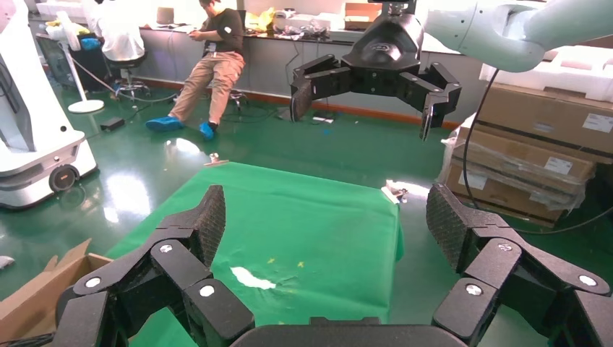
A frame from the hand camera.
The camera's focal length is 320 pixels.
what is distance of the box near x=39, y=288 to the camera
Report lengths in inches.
approx. 21.7 inches
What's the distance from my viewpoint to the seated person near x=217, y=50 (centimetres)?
approx. 279.3 centimetres
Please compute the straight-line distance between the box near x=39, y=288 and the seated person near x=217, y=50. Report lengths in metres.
approx. 2.624 metres
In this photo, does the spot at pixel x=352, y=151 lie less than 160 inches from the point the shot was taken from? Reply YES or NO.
YES
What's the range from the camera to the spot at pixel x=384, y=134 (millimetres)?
approx. 3009 millimetres
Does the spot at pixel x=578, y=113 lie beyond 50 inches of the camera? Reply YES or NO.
YES
